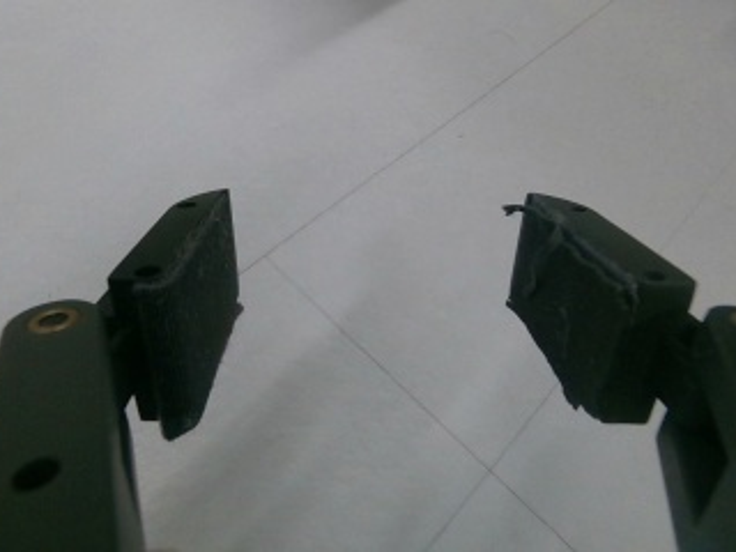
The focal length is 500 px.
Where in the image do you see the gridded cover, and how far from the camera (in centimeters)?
(373, 346), 15.1 centimeters

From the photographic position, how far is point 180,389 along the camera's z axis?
8.4 centimetres

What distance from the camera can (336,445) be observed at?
0.443ft

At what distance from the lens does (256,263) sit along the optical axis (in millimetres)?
161

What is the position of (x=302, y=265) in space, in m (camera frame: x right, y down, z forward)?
(-0.022, -0.003, 0.163)

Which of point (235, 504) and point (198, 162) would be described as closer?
point (235, 504)

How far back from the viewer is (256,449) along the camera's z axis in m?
0.132

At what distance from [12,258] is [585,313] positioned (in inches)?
6.44

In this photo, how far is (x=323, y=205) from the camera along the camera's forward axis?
0.176 meters

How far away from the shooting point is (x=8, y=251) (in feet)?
0.501

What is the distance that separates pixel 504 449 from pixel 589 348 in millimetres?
64

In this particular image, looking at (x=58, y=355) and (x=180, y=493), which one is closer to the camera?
(x=58, y=355)

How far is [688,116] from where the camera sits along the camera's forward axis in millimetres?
223

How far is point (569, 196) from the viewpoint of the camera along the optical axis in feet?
0.627

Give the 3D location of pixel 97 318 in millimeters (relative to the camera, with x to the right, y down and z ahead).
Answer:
(-42, 7, 75)

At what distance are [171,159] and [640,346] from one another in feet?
0.529

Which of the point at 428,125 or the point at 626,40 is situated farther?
the point at 626,40
